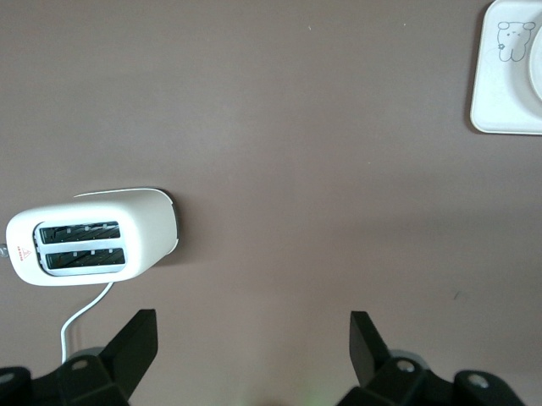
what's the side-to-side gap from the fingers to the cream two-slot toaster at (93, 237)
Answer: left by 27.4cm
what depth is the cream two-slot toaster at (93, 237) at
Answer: ~51.3cm
